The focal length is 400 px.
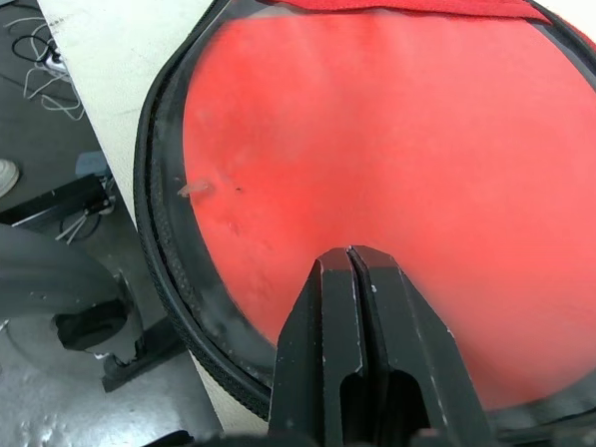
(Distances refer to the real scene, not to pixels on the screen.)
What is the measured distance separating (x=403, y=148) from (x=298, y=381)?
0.282ft

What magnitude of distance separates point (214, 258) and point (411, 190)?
61mm

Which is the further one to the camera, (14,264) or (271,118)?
(14,264)

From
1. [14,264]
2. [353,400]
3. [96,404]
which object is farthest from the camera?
[96,404]

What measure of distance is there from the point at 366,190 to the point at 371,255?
35mm

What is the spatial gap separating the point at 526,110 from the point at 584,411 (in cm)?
9.4

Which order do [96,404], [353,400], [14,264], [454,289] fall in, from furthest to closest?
[96,404] > [14,264] > [454,289] > [353,400]

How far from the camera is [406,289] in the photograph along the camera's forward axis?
0.075 metres

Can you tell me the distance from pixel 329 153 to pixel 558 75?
91 mm

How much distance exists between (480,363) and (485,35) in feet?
0.380

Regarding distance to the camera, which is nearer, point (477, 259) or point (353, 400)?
point (353, 400)

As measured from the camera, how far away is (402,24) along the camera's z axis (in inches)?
5.58

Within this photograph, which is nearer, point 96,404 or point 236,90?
point 236,90

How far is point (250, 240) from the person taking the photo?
0.113 metres

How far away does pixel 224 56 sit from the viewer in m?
0.134

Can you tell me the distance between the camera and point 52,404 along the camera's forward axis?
2.396ft

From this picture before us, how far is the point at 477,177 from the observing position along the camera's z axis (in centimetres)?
12.0

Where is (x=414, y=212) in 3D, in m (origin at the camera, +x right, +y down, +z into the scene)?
(0.034, -0.003, 0.115)

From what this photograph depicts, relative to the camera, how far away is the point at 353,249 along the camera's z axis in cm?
9.2

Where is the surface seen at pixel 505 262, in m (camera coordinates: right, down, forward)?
(0.058, 0.011, 0.109)

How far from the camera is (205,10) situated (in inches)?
5.84

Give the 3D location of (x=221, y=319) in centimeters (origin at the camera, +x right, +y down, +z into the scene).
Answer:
(-2.0, 2.5, 10.1)

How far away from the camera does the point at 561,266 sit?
0.353 ft
